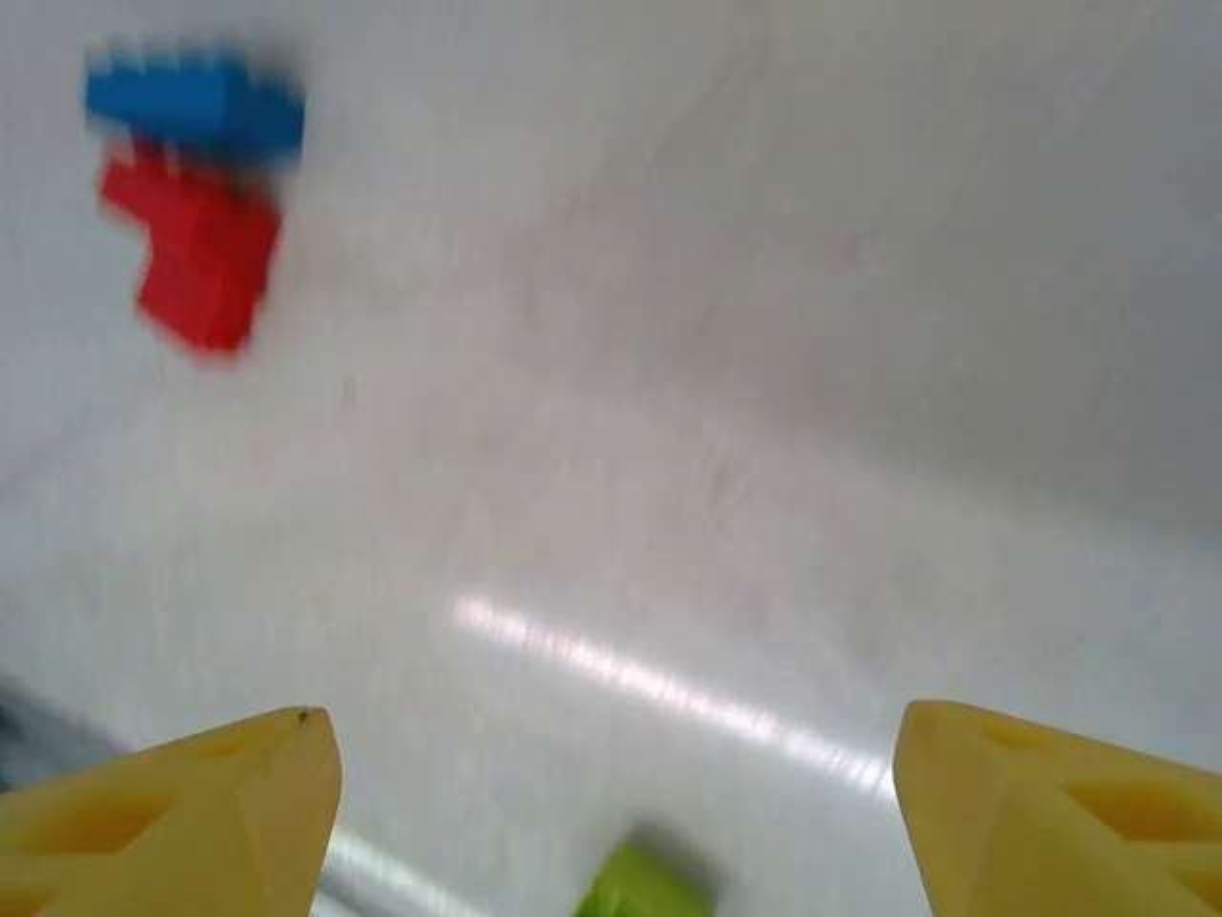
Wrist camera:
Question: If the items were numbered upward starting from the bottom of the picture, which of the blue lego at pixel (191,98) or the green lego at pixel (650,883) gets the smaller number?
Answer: The green lego

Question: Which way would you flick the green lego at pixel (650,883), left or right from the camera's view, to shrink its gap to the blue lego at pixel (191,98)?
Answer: Left

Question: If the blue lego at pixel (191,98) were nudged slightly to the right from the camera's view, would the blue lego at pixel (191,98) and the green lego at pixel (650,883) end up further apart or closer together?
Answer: Closer together

